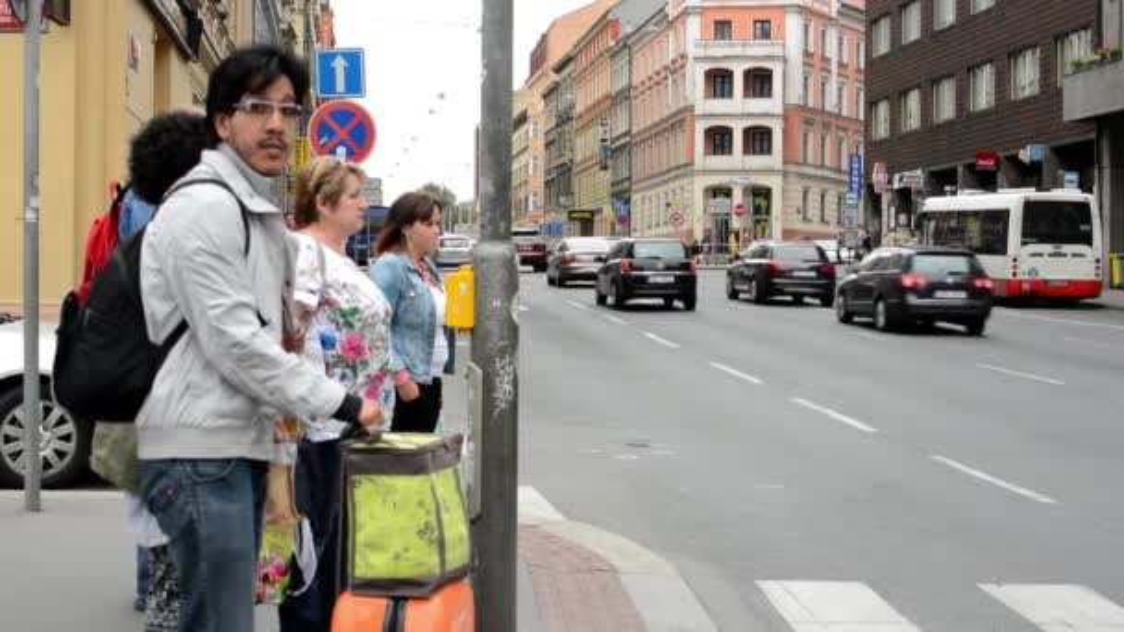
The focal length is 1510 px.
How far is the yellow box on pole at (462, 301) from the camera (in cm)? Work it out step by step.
Edges: (461, 265), (462, 331)
Physical span ~ 22.9 cm
Apparent span = sqrt((462 - 461)**2 + (331 - 265)**2) = 66 px
Depth = focal length * physical span / apparent span = 1510 * 22.9 / 66 = 523.9 cm
